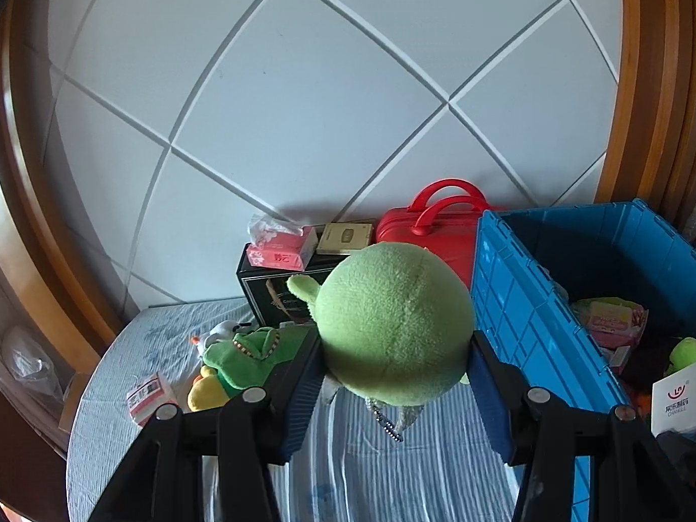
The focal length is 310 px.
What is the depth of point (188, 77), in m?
0.438
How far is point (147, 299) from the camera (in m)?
0.731
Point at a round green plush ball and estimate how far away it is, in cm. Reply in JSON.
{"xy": [394, 324], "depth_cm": 9.9}
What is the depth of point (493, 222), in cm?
46.3
